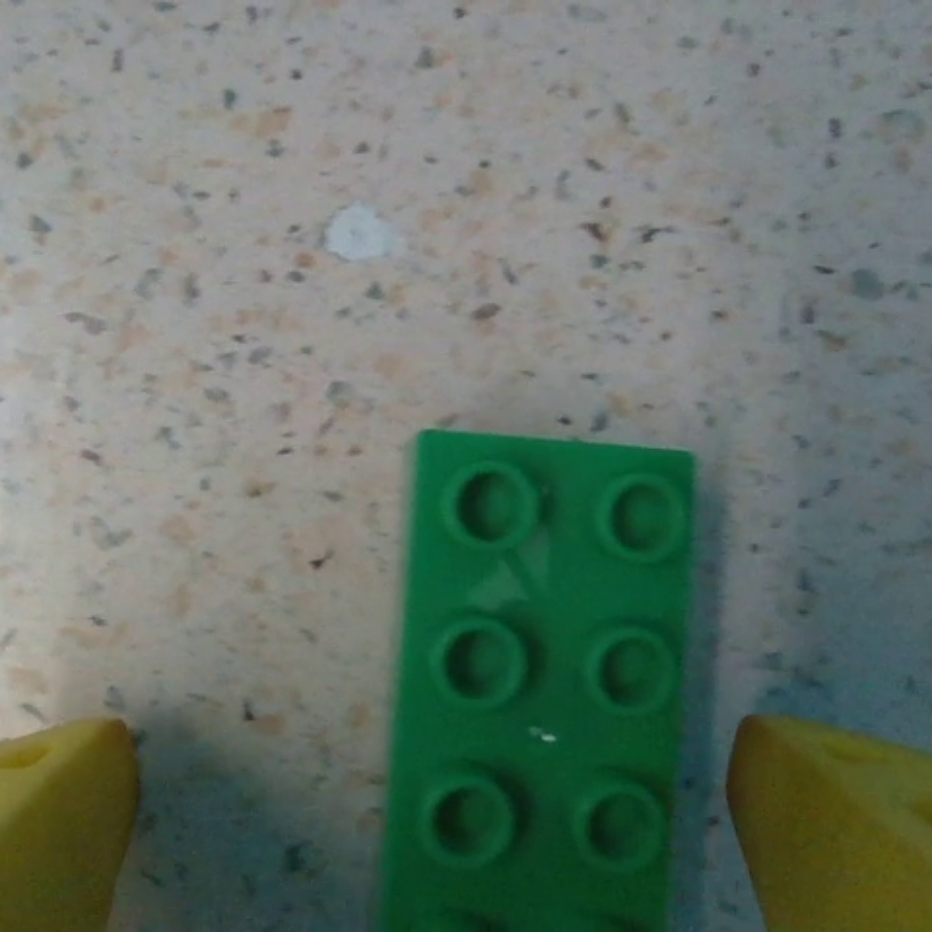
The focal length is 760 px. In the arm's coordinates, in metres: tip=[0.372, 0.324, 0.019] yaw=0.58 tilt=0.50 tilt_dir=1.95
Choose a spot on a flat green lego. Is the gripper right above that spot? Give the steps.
Flat green lego: pixel (554, 680)
Going straight down, the gripper lands at: (431, 756)
Error right in the image ≈ 0.013 m
Error up in the image ≈ 0.011 m
Image right, in the arm's axes = (cos(yaw), sin(yaw)) = (cos(0.58), sin(0.58)) = (0.836, 0.548)
Image up, in the arm's axes = (-sin(yaw), cos(yaw)) = (-0.548, 0.836)
Move = error right * image right + error up * image up = 0.013 * (0.836, 0.548) + 0.011 * (-0.548, 0.836) = (0.005, 0.016) m
Goal = tip + move = (0.372, 0.324) + (0.005, 0.016) = (0.377, 0.340) m
Distance to move = sqrt(0.005^2 + 0.016^2) = 0.017 m
Lined up (within 0.02 m)? 0.017 < 0.02, so yes
